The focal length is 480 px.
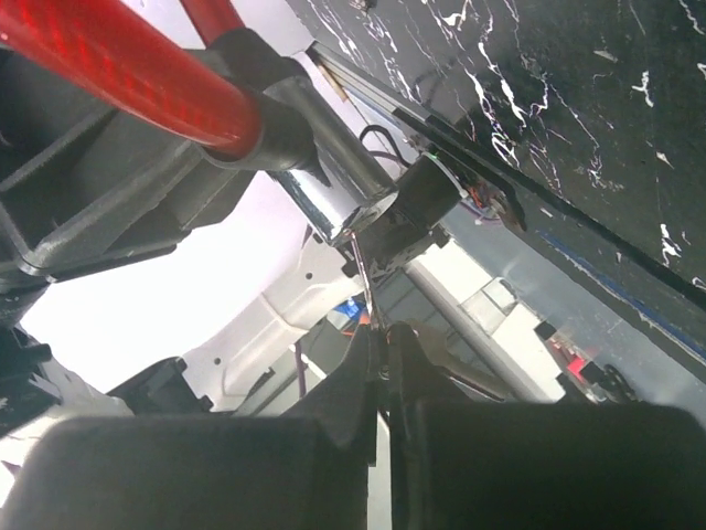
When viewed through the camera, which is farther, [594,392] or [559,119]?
[594,392]

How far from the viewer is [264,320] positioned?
0.457 metres

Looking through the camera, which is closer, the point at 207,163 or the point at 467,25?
the point at 207,163

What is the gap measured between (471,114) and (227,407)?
1.131 ft

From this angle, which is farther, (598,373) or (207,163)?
(598,373)

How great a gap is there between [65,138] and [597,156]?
215 millimetres

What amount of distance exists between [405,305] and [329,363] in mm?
1721

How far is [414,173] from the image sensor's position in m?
0.472

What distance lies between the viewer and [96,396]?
36.9 centimetres

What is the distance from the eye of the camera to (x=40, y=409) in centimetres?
27.8

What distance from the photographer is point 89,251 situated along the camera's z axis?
5.97 inches

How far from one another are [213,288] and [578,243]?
62.4 centimetres

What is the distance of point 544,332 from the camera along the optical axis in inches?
32.38

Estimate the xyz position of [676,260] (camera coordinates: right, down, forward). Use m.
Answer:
(0.168, -0.003, 0.233)

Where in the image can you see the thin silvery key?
[367,292]

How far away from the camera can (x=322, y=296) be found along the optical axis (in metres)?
0.457

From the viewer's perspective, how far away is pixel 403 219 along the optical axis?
18.31 inches

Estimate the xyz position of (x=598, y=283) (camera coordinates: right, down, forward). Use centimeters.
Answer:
(19.8, 1.5, 36.9)
